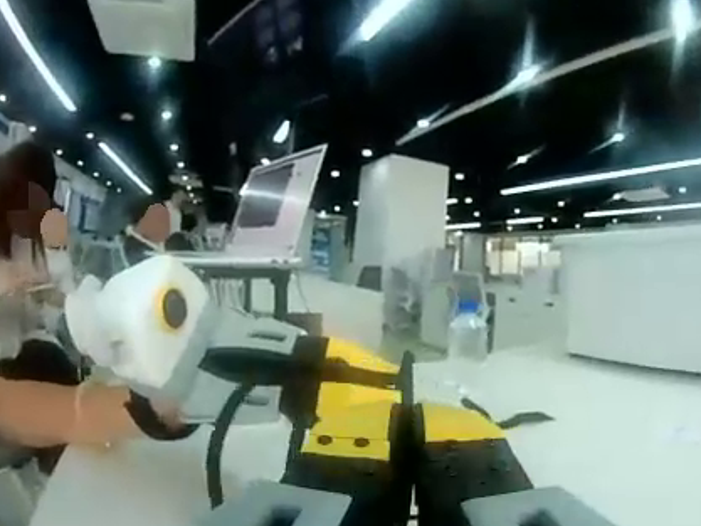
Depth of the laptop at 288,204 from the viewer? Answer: Around 0.75 meters.
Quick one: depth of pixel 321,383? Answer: 0.21 meters or so.
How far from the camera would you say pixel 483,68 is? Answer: Its depth is about 2.91 meters.
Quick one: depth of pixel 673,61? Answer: Around 1.80 meters.
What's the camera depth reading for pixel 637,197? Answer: That's 4.01 meters.
